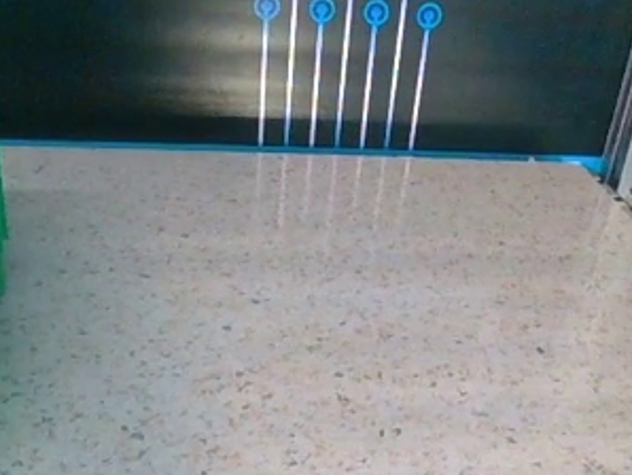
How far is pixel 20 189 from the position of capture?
489mm

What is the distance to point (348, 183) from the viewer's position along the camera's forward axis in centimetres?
53.4

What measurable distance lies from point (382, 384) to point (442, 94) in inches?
12.12

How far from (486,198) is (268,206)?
14.2cm

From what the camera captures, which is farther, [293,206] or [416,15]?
[416,15]

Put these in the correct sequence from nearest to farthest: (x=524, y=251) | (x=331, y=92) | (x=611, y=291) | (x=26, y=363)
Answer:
(x=26, y=363)
(x=611, y=291)
(x=524, y=251)
(x=331, y=92)

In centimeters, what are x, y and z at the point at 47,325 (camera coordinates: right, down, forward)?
(-11.9, 4.0, 37.1)

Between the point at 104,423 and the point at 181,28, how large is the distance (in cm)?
32.0

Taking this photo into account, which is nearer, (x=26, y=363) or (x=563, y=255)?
(x=26, y=363)

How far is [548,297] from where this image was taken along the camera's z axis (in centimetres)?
42.7

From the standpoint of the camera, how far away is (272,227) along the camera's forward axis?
1.546 feet

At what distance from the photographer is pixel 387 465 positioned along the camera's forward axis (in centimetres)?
30.7

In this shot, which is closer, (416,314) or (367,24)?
(416,314)

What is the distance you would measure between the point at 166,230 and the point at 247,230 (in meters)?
0.044

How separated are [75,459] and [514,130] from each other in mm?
431

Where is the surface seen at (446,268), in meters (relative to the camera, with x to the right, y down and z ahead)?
(0.070, 0.017, 0.445)

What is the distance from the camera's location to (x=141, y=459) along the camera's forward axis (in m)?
0.301

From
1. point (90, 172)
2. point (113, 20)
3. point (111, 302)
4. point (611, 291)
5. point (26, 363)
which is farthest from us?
point (113, 20)

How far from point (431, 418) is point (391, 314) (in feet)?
0.256

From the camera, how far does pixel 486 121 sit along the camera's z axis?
61.7cm

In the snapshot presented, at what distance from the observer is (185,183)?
0.513 meters

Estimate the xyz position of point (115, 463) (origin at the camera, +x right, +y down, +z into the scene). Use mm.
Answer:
(-73, 82, 298)

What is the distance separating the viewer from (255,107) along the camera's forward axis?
0.591 m
